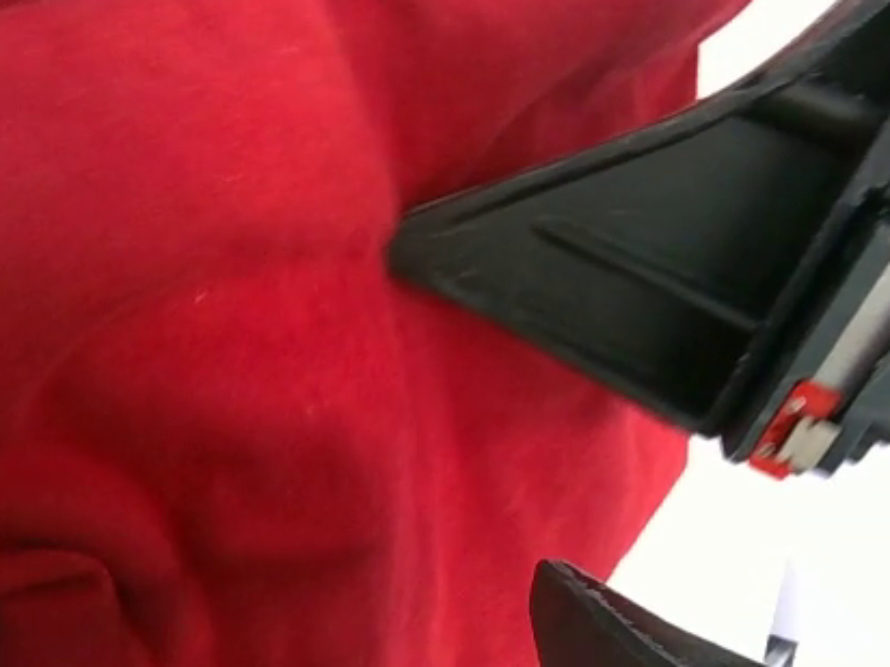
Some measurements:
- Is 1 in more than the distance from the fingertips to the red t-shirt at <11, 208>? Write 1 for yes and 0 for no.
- 0
